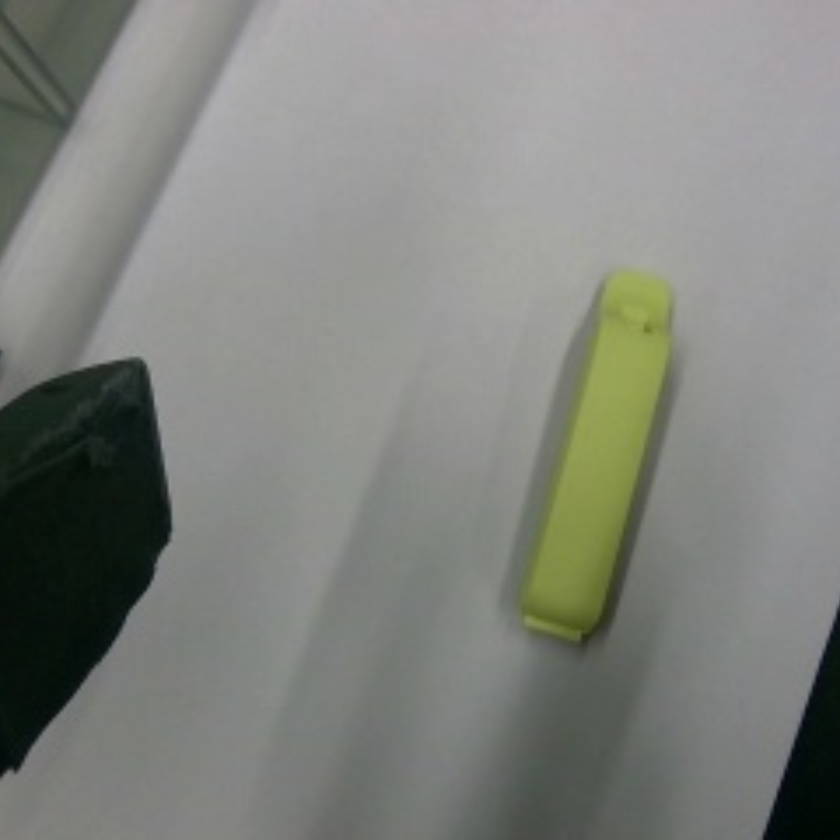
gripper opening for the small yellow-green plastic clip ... 0.014 m
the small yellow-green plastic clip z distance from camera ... 0.131 m
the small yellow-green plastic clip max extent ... 0.067 m
